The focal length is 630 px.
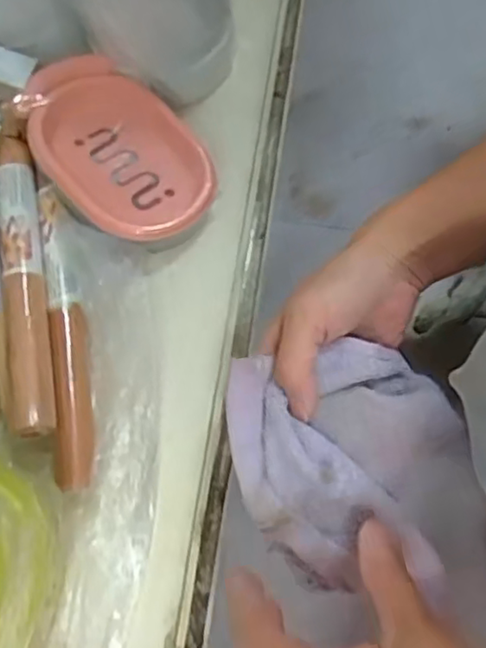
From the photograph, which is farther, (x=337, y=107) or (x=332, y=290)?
(x=337, y=107)

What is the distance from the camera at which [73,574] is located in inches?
14.85

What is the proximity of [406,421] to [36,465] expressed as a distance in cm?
23.5

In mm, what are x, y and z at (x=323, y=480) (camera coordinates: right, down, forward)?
(41, 78, 321)

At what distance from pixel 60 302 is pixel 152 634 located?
0.216 metres

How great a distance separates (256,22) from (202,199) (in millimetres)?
208

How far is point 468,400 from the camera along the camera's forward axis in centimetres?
24.5

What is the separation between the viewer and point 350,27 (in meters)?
0.652

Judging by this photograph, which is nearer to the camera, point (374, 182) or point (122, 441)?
point (122, 441)

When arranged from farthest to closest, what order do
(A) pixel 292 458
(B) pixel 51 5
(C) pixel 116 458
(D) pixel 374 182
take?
(D) pixel 374 182 > (B) pixel 51 5 > (C) pixel 116 458 > (A) pixel 292 458

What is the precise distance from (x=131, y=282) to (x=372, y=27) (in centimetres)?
45.5

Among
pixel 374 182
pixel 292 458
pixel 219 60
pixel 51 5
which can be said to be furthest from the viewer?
pixel 374 182

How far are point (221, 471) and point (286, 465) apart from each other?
5.15 inches

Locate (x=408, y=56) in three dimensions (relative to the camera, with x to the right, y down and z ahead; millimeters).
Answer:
(193, -311, 702)

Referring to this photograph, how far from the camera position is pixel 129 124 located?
0.479m

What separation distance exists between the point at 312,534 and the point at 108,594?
0.445ft

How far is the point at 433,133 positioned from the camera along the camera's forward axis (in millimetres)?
651

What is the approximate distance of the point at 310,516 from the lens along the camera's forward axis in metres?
0.327

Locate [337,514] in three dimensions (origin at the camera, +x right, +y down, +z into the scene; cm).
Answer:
(4.9, 9.7, 32.8)

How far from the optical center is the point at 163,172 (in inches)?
18.60

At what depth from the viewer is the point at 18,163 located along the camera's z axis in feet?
1.506

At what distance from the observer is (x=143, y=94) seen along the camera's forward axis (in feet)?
1.563

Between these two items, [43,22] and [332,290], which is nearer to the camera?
[332,290]
